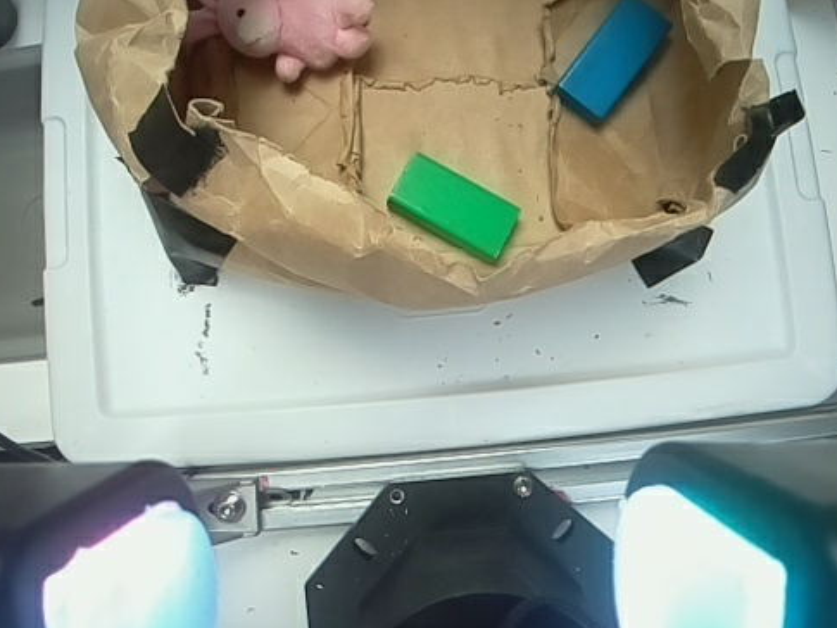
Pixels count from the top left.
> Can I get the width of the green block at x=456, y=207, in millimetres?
33
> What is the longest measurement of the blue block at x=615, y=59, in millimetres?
66
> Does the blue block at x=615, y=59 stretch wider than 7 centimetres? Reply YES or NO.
NO
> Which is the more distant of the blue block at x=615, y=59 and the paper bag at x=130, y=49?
blue block
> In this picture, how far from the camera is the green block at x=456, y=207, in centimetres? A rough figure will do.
28
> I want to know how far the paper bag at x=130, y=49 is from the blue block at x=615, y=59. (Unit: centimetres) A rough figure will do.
22
